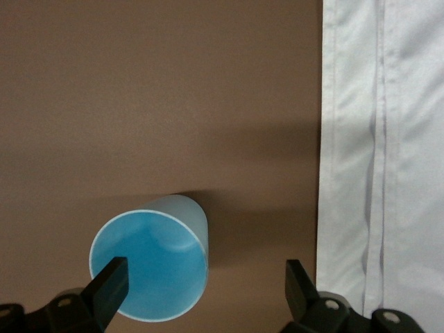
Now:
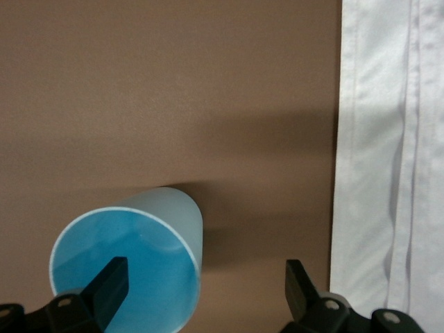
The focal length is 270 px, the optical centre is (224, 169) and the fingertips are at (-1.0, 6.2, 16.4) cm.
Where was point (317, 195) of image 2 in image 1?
[304, 200]
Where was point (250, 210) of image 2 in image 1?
[248, 214]
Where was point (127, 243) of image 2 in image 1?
[146, 241]
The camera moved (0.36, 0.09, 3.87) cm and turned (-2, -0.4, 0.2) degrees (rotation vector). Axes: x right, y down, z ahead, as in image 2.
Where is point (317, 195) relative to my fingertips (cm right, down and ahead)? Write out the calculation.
In image 1: (304, 200)
Lens distortion: small
With the camera's turn undone = (304, 200) rotated by (2, 0.4, -0.2) degrees = (306, 190)
Parallax in x = 306 - 317 = -11 px
Pixels from centre = 306 - 224 = 82 px
Depth = (focal length × move right - pixels from centre × move ahead) / parallax = (270 × 0.36 - 82 × 3.87) / (-11) = (97.2 - 317.34) / (-11) = -220.14 / (-11) = 20.0 cm
Right of the camera = (x - centre x) × depth / focal length = (317 - 224) × 20.0 / 270 = 6.9 cm
Down from the camera = (y - centre y) × depth / focal length = (195 - 169) × 20.0 / 270 = 1.9 cm
From the fingertips = (right, down, depth) - fingertips = (6.9, 1.9, 20.0) - (-1.0, 6.2, 16.4) = (7.9, -4.3, 3.6) cm
Would the fingertips close on that exact spot? no
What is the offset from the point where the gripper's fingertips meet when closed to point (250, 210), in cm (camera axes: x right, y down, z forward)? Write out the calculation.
In image 1: (248, 214)
Lens distortion: small
With the camera's turn undone = (248, 214) rotated by (2, 0.4, -0.2) degrees = (250, 204)
Parallax in y = 204 - 210 = -6 px, too small to triangulate
Depth ≈ 20.7 cm
Right of the camera = (x - centre x) × depth / focal length = (250 - 224) × 20.7 / 270 = 2.0 cm
Down from the camera = (y - centre y) × depth / focal length = (210 - 169) × 20.7 / 270 = 3.1 cm
From the fingertips = (right, down, depth) - fingertips = (2.0, 3.1, 20.7) - (-1.0, 6.2, 16.4) = (3.0, -3.1, 4.3) cm
Would the fingertips close on that exact spot? no
